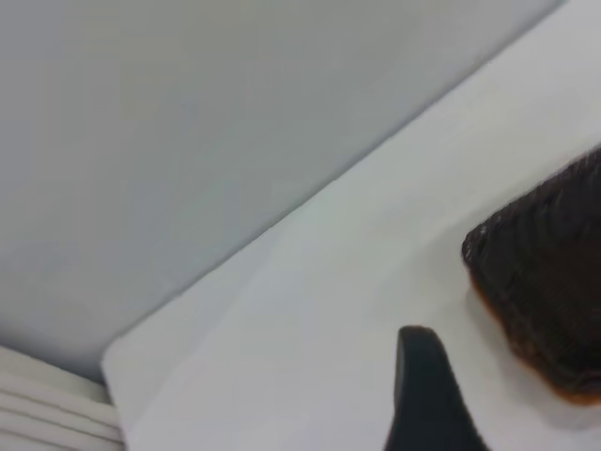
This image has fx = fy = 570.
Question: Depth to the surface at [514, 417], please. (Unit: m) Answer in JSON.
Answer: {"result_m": 0.653}

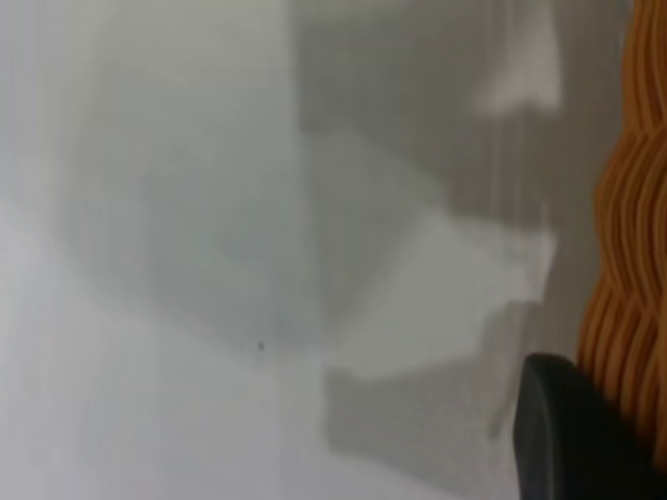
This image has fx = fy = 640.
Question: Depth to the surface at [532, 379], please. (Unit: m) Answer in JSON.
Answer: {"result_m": 0.125}

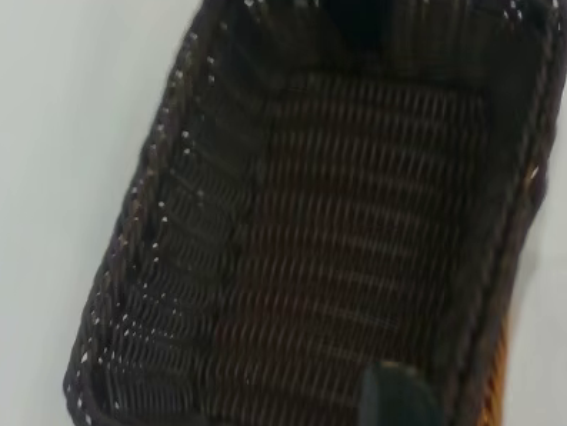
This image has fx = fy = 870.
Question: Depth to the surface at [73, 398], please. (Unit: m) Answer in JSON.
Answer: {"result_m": 0.493}

